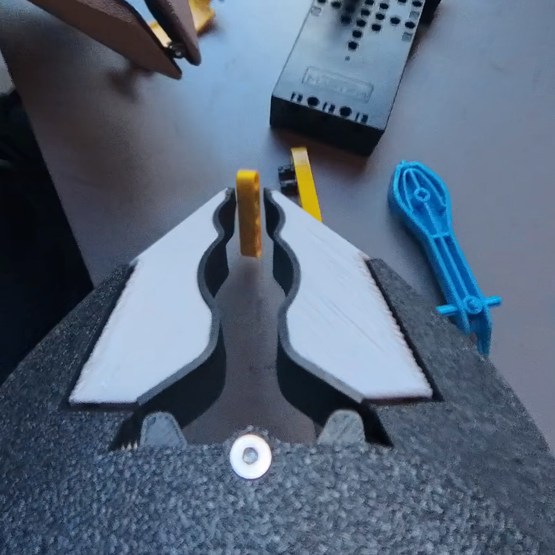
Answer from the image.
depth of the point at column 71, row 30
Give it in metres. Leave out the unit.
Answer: 0.189
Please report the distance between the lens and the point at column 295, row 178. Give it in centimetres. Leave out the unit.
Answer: 17.6
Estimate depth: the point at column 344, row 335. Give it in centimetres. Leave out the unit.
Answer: 7.9
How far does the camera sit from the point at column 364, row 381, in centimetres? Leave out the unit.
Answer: 7.1
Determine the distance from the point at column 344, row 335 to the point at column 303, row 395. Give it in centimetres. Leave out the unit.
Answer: 1.5
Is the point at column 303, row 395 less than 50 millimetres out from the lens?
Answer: no
